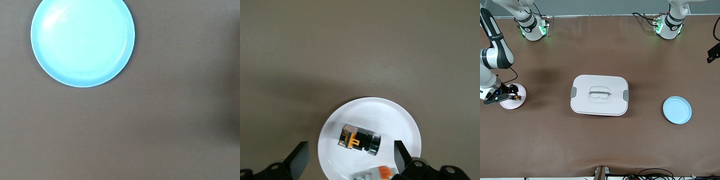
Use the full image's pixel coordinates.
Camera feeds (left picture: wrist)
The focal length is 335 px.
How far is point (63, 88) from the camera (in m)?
0.63
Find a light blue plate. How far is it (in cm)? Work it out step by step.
Pixel: (82, 34)
Endpoints: (30, 34), (135, 34)
Span in pixels = 135 − 30 = 105 px
Physical span ≈ 18.7 cm
Distance = focal length × physical span ÷ span in pixels = 335 × 18.7 ÷ 105 = 59.7 cm
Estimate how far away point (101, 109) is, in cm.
63.4
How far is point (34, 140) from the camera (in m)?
0.65
